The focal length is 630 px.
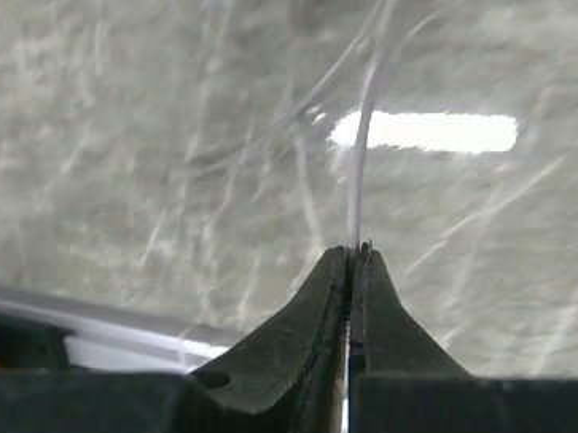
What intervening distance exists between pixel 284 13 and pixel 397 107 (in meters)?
0.07

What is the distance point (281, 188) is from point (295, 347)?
239 mm

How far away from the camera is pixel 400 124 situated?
280mm

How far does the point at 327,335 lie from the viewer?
95mm

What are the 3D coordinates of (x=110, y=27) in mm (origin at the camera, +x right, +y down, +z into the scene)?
(-94, -100, 342)

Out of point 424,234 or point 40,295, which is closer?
point 424,234

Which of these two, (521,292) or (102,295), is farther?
(102,295)

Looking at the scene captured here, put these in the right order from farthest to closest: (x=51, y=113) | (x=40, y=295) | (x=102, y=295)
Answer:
(x=40, y=295) > (x=102, y=295) > (x=51, y=113)

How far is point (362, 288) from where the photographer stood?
0.376 feet

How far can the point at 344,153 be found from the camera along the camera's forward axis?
0.984ft

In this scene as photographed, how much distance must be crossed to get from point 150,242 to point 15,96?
0.12 m

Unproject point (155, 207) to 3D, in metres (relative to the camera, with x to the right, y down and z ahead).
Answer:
(-0.076, -0.005, 0.375)

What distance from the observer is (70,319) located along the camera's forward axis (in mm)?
452

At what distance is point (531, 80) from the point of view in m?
0.24

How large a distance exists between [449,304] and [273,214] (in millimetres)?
103

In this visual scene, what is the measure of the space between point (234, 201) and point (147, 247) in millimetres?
77

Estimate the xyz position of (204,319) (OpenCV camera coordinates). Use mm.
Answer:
(-49, 61, 390)

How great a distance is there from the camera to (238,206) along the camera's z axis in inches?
13.56

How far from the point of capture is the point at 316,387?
0.08 metres

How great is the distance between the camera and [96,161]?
384 mm

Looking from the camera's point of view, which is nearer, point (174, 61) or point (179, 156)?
point (174, 61)

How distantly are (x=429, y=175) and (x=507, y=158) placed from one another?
0.122 feet

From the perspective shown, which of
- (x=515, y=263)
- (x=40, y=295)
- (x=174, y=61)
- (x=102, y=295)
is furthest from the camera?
(x=40, y=295)
